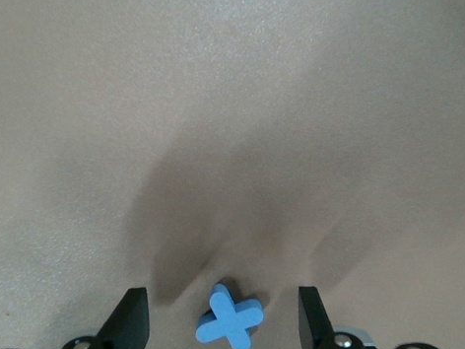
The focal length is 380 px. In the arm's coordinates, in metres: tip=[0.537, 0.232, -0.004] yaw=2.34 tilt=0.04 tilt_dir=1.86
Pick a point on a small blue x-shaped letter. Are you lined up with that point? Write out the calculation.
Small blue x-shaped letter: at (231, 319)
Going straight down, the gripper lands at: (222, 303)
Error right in the image ≈ 0.004 m
Error up in the image ≈ -0.005 m
Image right, in the arm's axes = (cos(yaw), sin(yaw)) = (cos(2.34), sin(2.34)) = (-0.696, 0.718)
Image up, in the arm's axes = (-sin(yaw), cos(yaw)) = (-0.718, -0.696)
Move = error right × image right + error up × image up = 0.004 × (-0.696, 0.718) + (-0.005) × (-0.718, -0.696) = (0.001, 0.006) m
New position = tip + move = (0.537, 0.232) + (0.001, 0.006) = (0.538, 0.238) m
Distance to move = √(0.001² + 0.006²) = 0.006 m
Lined up (within 0.02 m)? 0.006 < 0.02, so yes
